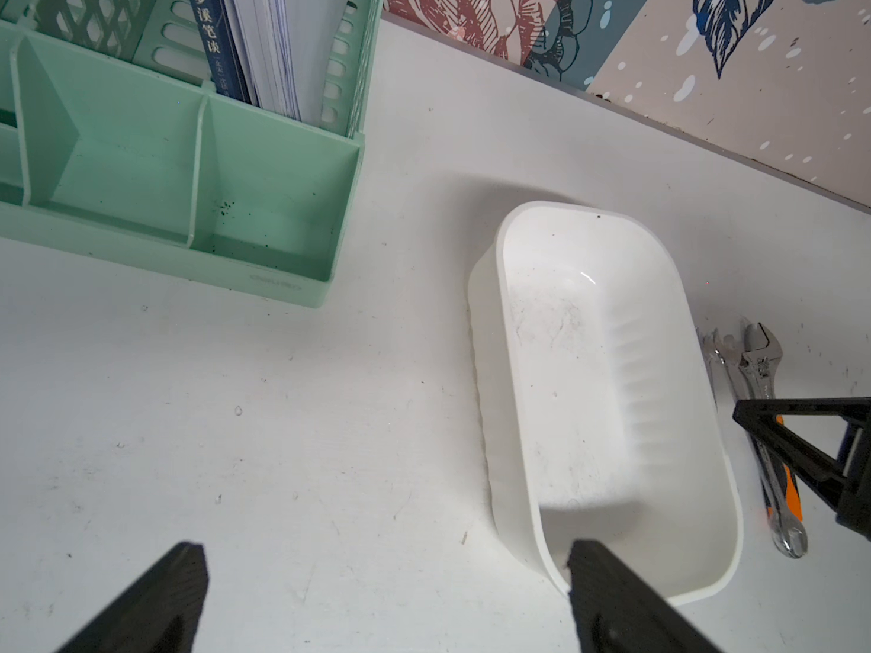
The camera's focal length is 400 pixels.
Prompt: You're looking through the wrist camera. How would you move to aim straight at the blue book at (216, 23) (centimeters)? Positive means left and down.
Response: 7.7, -12.2

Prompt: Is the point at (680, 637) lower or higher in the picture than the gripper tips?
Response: lower

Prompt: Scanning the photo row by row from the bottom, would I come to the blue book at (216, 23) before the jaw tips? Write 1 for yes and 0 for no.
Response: 0

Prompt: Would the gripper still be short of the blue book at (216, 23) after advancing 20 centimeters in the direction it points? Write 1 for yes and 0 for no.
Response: 0

